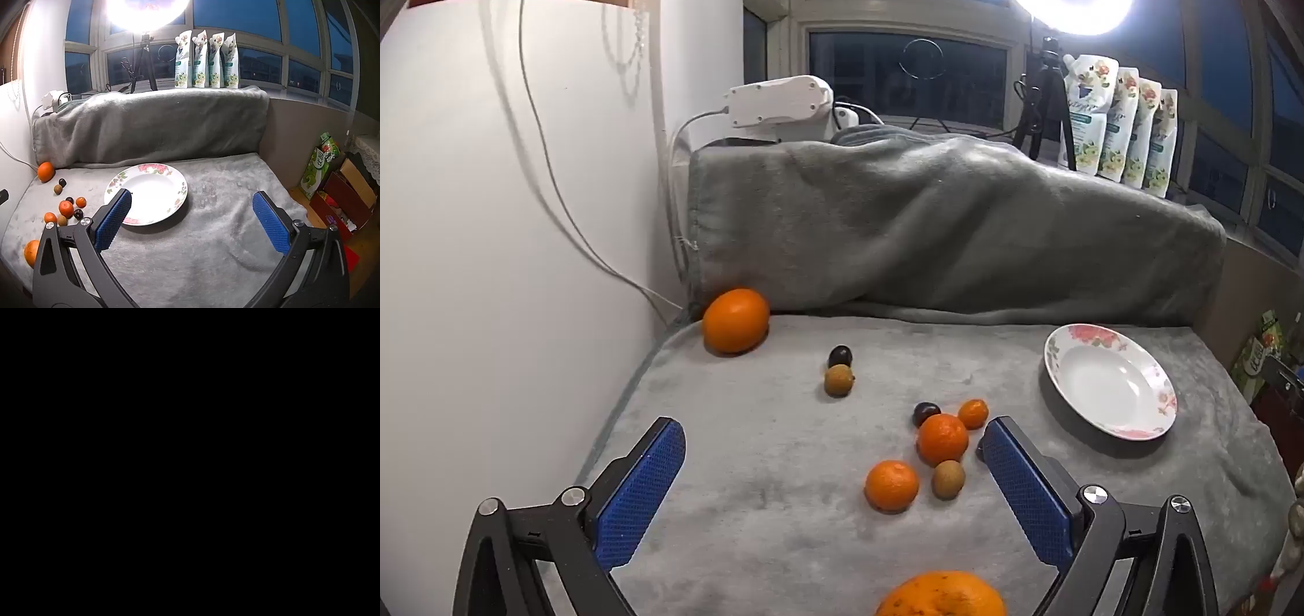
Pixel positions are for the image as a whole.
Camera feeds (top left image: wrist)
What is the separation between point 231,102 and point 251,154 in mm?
177

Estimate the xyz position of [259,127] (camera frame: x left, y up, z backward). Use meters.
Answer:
(-0.206, 0.067, -0.403)

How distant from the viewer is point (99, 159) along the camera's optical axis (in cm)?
39.8

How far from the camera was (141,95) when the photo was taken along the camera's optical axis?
340 mm

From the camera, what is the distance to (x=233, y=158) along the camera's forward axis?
417mm

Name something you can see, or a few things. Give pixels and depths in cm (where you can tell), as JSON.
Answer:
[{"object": "blanket-covered ledge", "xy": [152, 125], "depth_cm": 36.7}, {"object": "ring light tripod", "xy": [151, 72]}]

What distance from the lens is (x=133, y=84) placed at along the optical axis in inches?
16.18

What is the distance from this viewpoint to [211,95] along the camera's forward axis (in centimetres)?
35.3

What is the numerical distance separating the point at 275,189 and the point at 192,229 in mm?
211

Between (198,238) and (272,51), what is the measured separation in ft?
4.665

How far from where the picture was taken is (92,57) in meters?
0.756

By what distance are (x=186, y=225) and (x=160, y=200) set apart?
0.081 m

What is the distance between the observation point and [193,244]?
20.3cm

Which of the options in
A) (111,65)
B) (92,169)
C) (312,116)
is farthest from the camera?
(111,65)

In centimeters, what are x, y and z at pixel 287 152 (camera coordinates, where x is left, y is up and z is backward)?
(-38.2, -1.4, -48.8)

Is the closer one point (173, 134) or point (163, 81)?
point (173, 134)

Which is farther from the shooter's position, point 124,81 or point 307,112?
point 124,81

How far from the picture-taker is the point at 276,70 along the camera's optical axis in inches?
41.18
